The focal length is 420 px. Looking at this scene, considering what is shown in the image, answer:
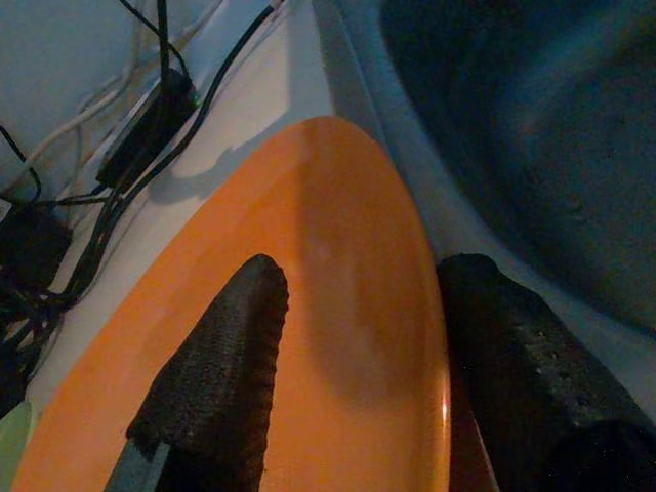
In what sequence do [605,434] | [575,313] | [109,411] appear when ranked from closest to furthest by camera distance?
[605,434] < [575,313] < [109,411]

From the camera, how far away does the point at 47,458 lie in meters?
0.211

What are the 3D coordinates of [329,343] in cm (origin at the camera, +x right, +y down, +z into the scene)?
(0.0, 3.1, 13.6)

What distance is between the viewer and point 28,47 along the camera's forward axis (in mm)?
391

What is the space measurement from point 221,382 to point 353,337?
68 mm

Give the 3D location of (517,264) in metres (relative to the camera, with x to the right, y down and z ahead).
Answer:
(0.044, 0.004, 0.097)

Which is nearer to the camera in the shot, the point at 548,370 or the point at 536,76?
the point at 548,370

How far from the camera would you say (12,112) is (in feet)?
1.433

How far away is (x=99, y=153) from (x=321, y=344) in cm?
45.0

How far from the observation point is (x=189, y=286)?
0.229 metres

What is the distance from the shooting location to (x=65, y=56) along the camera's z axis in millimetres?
400

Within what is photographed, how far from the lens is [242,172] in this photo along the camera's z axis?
21.5 cm

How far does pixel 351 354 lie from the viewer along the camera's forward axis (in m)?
0.125

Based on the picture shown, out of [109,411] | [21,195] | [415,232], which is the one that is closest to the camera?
[415,232]

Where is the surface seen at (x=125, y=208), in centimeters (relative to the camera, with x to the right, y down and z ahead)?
(-19.9, -4.0, 40.0)

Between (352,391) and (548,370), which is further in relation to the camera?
(352,391)

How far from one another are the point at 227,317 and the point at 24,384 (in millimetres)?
380

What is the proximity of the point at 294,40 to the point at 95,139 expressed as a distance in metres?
0.289

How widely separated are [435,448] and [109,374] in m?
0.212

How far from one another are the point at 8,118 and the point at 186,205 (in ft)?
0.988

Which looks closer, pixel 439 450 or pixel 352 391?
pixel 439 450

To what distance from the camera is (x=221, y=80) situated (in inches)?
14.49

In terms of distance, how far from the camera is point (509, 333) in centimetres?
6.8
